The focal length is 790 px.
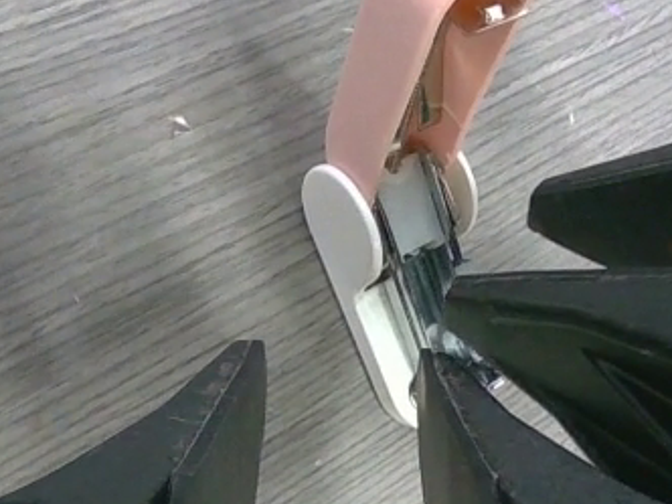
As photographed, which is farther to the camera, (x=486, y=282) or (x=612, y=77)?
(x=612, y=77)

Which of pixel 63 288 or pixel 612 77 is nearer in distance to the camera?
pixel 63 288

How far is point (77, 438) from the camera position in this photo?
150 millimetres

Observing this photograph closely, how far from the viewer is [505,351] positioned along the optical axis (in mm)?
141

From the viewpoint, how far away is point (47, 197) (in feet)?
0.49

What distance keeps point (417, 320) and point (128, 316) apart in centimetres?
5.8

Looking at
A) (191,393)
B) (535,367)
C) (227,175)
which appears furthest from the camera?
(227,175)

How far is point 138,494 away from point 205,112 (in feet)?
0.33

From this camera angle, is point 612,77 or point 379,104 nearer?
point 379,104

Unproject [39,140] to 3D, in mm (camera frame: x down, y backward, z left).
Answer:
(-21, -149, 55)

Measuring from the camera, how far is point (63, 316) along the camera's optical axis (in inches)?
5.89

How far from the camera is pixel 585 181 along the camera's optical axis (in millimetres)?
148

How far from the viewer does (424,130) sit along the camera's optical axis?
0.497 ft

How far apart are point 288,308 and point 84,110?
57 millimetres

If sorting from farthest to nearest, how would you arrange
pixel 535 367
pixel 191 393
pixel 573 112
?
pixel 573 112, pixel 535 367, pixel 191 393

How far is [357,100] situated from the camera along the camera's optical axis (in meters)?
0.14

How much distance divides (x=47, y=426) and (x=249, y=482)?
0.05 meters

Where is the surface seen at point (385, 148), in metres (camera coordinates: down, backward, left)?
(-0.018, -0.139, -0.009)

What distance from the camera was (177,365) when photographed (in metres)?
0.16

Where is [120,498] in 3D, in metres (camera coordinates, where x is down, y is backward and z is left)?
(0.024, -0.076, 0.021)

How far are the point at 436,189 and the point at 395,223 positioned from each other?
0.01 m

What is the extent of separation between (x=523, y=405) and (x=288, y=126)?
9.0cm

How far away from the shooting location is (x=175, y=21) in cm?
16.1
